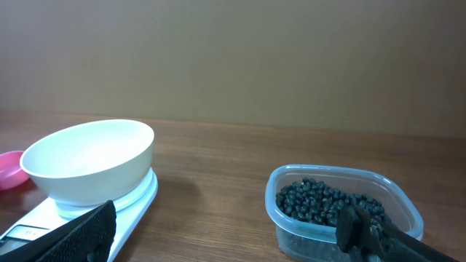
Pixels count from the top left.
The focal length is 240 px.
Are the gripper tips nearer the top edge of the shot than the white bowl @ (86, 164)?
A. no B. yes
A
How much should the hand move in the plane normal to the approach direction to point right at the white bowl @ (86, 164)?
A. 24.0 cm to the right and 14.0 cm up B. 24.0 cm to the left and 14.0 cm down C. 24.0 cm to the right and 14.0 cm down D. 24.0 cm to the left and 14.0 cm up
B
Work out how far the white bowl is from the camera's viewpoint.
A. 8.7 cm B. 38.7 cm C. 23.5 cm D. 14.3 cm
B
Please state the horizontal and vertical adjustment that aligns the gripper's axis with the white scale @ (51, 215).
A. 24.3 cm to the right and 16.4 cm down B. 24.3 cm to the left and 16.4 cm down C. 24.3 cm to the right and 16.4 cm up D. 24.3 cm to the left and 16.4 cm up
B
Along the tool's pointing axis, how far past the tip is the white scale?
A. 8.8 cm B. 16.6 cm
B
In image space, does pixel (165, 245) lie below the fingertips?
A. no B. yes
B
